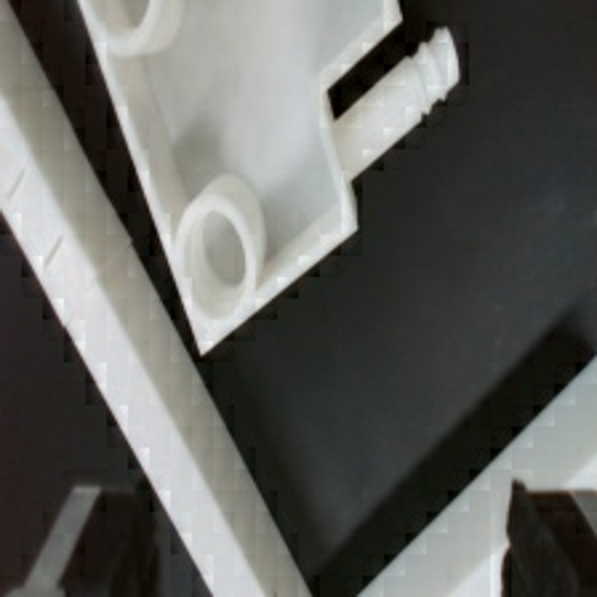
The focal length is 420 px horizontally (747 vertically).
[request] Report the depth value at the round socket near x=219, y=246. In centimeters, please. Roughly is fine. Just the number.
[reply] 19
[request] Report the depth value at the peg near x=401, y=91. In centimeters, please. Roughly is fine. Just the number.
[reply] 16
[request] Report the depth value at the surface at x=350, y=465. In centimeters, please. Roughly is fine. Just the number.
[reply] 21
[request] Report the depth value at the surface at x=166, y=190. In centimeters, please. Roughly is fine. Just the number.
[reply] 17
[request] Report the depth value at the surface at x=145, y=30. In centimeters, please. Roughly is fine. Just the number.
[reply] 15
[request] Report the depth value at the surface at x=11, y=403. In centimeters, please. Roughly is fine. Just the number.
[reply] 22
